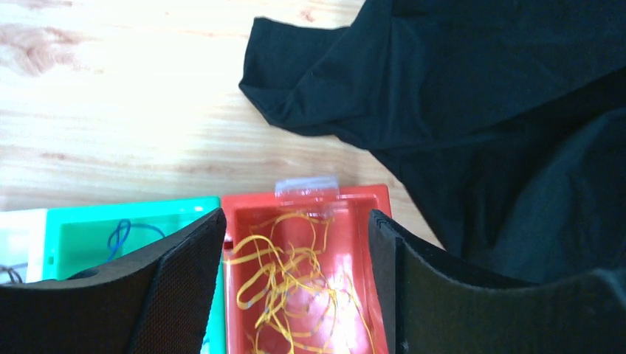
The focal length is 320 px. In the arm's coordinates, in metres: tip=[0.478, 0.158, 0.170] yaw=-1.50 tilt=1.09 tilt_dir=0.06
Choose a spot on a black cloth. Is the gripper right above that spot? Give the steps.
Black cloth: pixel (472, 88)
Spot straight below the gripper: (301, 231)
Error right in the image ~ 0.119 m
Error up in the image ~ 0.093 m
Image right, in the arm's axes = (cos(yaw), sin(yaw)) = (cos(-1.50), sin(-1.50)) = (0.071, -0.997)
Image up, in the arm's axes = (-sin(yaw), cos(yaw)) = (0.997, 0.071)
Move = error right * image right + error up * image up = 0.119 * (0.071, -0.997) + 0.093 * (0.997, 0.071) = (0.101, -0.112) m
Target = tip + move = (0.478, 0.158) + (0.101, -0.112) = (0.579, 0.046) m
Distance to move = sqrt(0.101**2 + (-0.112)**2) = 0.151 m
Lined up (within 0.02 m)? 0.151 >= 0.02, so no
